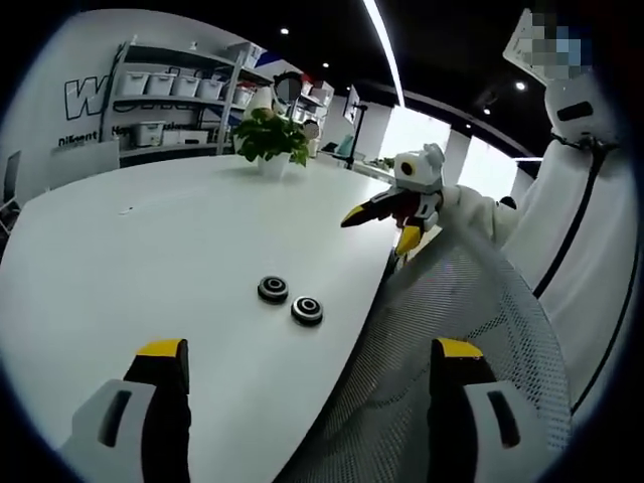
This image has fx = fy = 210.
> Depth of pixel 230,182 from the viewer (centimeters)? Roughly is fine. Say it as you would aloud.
seventy-three centimetres
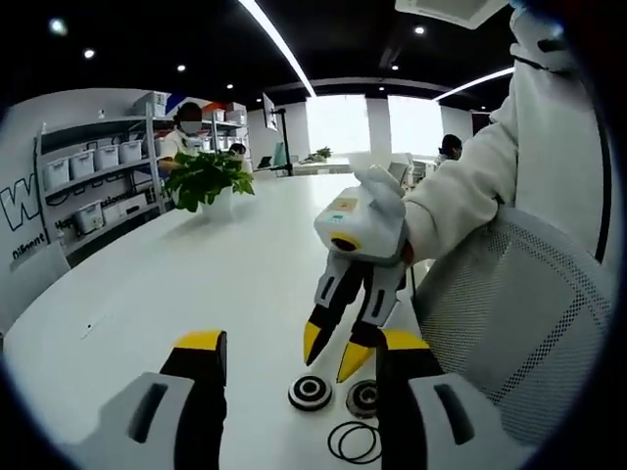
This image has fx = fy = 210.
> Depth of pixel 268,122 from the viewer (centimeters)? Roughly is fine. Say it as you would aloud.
one hundred eighty-one centimetres
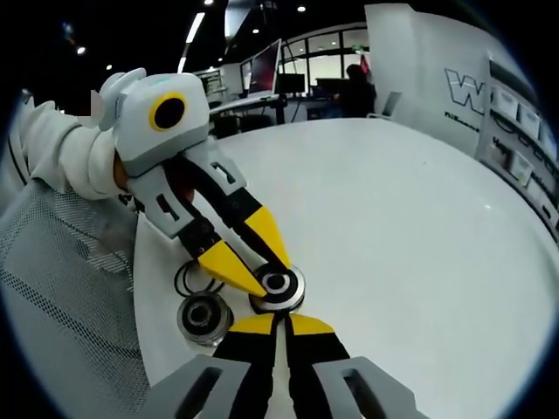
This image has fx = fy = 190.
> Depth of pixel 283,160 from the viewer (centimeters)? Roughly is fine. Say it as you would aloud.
thirty-four centimetres
